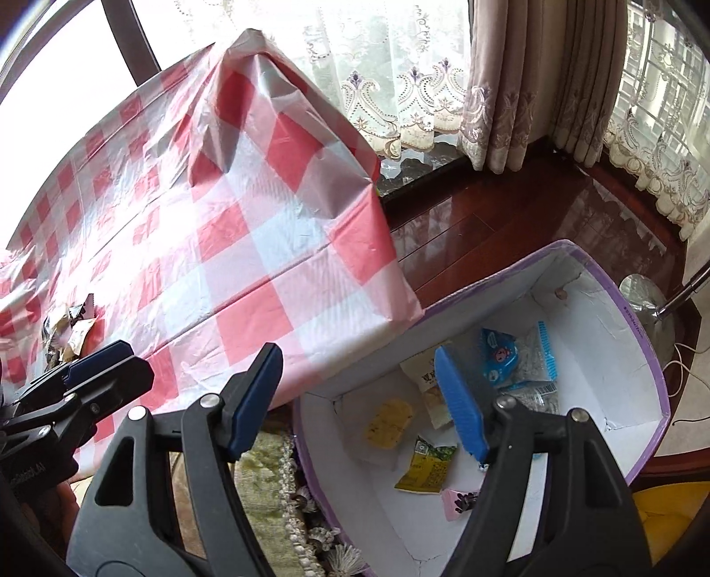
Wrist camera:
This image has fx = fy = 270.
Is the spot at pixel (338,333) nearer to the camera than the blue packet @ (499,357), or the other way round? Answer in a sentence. The nearer to the camera, of the blue packet @ (499,357) and the spot at pixel (338,333), is the spot at pixel (338,333).
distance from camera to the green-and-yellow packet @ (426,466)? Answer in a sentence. The distance between the lens and the green-and-yellow packet @ (426,466) is 214 millimeters.
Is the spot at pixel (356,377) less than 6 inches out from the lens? No.
